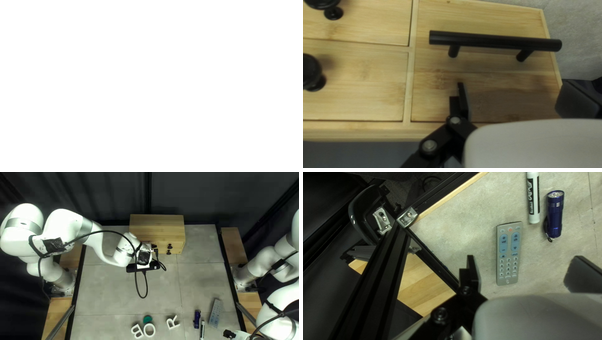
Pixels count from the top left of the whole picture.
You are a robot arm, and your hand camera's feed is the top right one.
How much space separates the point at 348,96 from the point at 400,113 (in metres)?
0.047

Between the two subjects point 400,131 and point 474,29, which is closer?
point 400,131

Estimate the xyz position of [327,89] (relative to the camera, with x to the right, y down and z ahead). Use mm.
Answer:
(-107, 4, 144)

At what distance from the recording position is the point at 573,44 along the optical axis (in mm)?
312

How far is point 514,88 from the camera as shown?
0.173m

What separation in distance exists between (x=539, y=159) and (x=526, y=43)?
119 mm

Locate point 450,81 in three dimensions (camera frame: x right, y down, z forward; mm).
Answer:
(-1, -4, 166)

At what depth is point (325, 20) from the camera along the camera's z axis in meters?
0.168

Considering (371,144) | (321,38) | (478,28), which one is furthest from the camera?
(371,144)

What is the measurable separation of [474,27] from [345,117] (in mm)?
159

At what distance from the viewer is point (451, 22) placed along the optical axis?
0.634 ft

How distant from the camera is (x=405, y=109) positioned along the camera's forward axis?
0.148 m

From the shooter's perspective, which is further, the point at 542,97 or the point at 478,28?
the point at 478,28

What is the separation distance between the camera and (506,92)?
17.0 centimetres

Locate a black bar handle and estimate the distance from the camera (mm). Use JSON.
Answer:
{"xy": [489, 40], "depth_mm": 154}

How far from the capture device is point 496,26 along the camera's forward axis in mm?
201

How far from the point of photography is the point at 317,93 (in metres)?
0.142

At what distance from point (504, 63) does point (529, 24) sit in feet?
0.233
